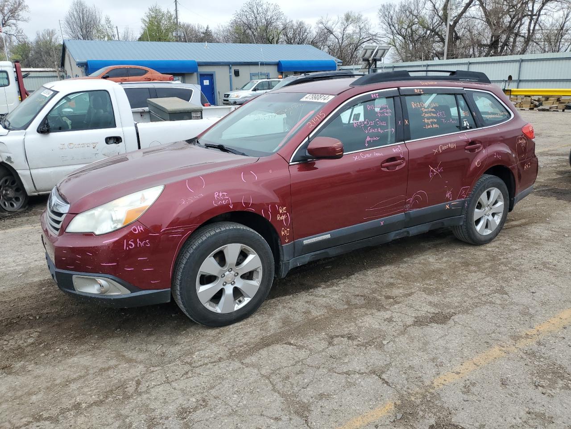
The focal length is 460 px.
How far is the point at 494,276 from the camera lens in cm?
429

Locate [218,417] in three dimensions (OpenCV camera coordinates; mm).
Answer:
(-368, 1110, 2537)

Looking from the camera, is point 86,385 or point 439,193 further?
point 439,193

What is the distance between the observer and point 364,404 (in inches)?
104

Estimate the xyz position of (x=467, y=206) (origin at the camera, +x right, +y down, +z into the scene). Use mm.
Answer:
(1865, -80, 4754)

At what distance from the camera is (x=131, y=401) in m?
2.67

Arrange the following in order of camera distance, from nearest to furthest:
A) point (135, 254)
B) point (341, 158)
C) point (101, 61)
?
1. point (135, 254)
2. point (341, 158)
3. point (101, 61)

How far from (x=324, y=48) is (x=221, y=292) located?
191 feet

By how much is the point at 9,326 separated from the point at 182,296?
146 cm

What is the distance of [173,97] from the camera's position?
9.52m

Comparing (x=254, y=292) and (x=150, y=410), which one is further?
(x=254, y=292)

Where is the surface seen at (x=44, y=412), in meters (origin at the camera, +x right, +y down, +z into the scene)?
(-1.35, 1.11, 2.60)

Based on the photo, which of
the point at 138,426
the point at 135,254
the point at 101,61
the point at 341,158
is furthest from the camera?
the point at 101,61

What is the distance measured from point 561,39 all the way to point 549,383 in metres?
49.0

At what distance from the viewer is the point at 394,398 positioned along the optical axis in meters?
2.68

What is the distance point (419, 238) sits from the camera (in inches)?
214

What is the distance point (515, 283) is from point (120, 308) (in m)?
3.41

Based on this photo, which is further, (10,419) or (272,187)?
(272,187)

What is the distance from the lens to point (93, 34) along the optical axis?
65.4 metres

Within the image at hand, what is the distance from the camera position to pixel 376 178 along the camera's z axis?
4.02 meters

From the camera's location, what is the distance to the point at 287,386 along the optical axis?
2791 mm

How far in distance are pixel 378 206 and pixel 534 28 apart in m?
45.1

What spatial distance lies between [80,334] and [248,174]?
1700 millimetres
